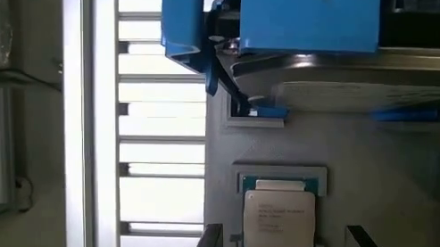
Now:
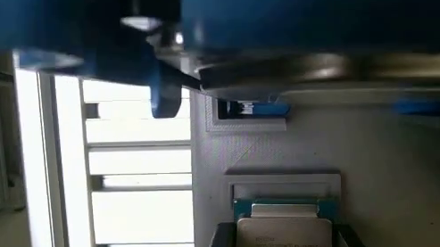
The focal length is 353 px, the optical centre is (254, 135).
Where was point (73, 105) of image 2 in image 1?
[109, 104]
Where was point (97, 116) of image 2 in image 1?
[127, 114]
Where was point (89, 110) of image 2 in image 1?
[121, 108]
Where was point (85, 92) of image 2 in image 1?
[120, 93]
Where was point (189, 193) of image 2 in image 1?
[201, 180]
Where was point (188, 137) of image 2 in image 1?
[203, 134]
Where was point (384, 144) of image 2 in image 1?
[363, 145]
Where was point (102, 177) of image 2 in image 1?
[128, 165]
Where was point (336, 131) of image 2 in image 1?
[325, 133]
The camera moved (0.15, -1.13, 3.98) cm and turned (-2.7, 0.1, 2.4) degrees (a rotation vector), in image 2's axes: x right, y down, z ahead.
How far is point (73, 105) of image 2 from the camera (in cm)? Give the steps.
Same point in image 1: (109, 104)
Lens distortion: small
Corrected for the turn = (109, 104) rotated by (2.7, -0.1, -2.4) degrees = (106, 93)
Shift in x = 106 - 73 = 33 px
Pixels from centre = 106 - 254 = -148 px
Depth = (focal length · move right - pixels from centre · move ahead) / shift = (353 · 0.15 - (-148) · 3.98) / 33 = (52.95 - (-589.04)) / 33 = 641.99 / 33 = 19.5 cm
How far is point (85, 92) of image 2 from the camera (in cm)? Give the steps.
Same point in image 1: (120, 93)
Lens distortion: small
Corrected for the turn = (120, 93) rotated by (2.7, -0.1, -2.4) degrees = (116, 82)
Shift in x = 116 - 85 = 31 px
Pixels from centre = 116 - 254 = -138 px
Depth = (focal length · move right - pixels from centre · move ahead) / shift = (353 · 0.15 - (-138) · 3.98) / 31 = (52.95 - (-549.24)) / 31 = 602.19 / 31 = 19.4 cm
